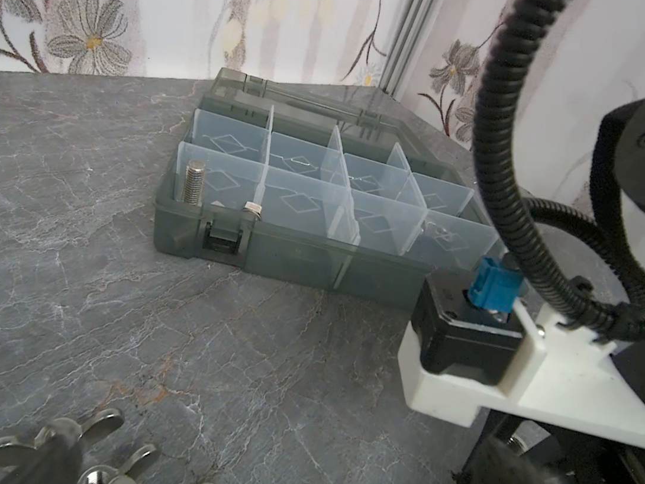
**Question:** I need the distance from the fingertips to the silver screw seen at 196,169. Report lengths in meters.
**Answer:** I estimate 0.233 m.

